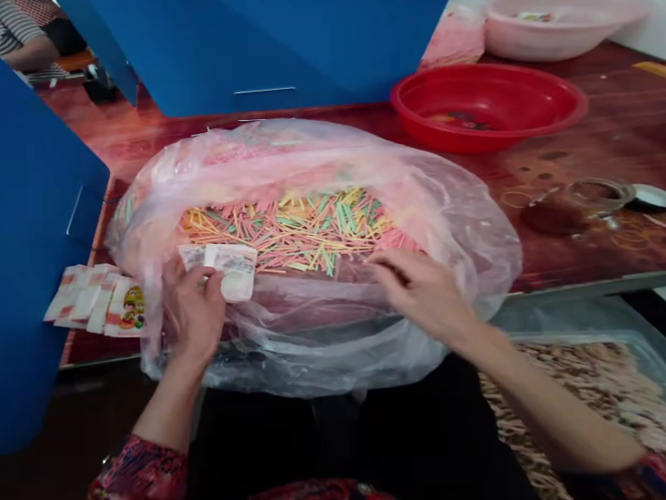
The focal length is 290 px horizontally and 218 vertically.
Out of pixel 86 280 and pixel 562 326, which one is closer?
pixel 86 280

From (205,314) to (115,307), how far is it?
5.77 inches

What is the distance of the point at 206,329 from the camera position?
1.029ft

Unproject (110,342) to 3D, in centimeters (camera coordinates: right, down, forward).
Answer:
(-32.5, 18.6, 37.9)

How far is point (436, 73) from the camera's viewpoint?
2.013 ft

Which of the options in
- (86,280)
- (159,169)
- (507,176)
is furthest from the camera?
(507,176)

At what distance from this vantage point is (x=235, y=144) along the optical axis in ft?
1.531

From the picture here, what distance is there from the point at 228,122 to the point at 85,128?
419mm

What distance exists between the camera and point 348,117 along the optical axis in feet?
2.201

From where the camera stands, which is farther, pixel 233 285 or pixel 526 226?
pixel 526 226

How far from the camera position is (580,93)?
23.59 inches

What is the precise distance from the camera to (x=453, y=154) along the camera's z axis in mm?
645

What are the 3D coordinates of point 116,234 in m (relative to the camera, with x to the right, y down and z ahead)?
(-0.347, -0.030, 0.396)

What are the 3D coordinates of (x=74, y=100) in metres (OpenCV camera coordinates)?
(-0.793, -0.621, 0.667)

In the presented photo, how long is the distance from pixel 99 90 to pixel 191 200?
0.724 meters

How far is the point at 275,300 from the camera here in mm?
424

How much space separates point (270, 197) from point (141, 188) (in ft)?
0.710

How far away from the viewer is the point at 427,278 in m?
0.311

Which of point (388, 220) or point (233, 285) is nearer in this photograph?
point (233, 285)

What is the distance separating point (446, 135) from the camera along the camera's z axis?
60.7cm

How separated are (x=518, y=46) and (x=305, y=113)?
0.565 meters

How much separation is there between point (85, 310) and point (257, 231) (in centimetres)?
29.6

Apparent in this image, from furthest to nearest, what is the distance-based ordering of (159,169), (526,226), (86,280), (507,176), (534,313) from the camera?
(534,313) → (507,176) → (526,226) → (159,169) → (86,280)
